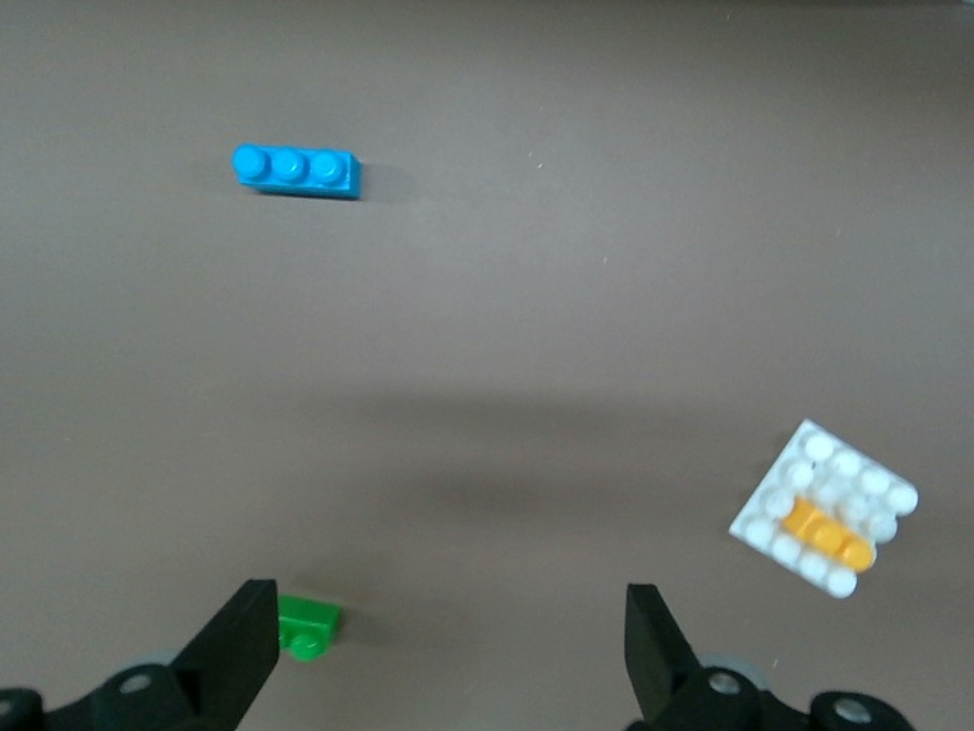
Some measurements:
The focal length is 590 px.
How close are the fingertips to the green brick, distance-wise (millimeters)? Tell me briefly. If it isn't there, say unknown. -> It measures 448 mm.
